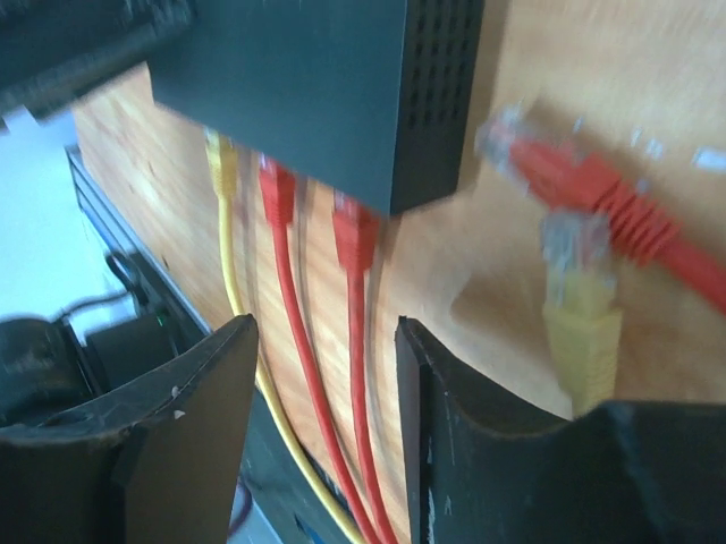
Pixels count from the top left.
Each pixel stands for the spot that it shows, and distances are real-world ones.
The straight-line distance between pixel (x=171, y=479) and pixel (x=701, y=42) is 114 mm.
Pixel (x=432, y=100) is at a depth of 113 mm.
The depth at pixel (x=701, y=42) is 84 mm.
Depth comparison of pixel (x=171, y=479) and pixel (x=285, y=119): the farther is pixel (x=285, y=119).
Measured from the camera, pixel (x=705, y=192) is 91 mm away.
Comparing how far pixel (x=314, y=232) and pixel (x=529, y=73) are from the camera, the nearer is pixel (x=529, y=73).
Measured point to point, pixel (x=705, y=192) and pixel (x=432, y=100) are 57 mm apart.
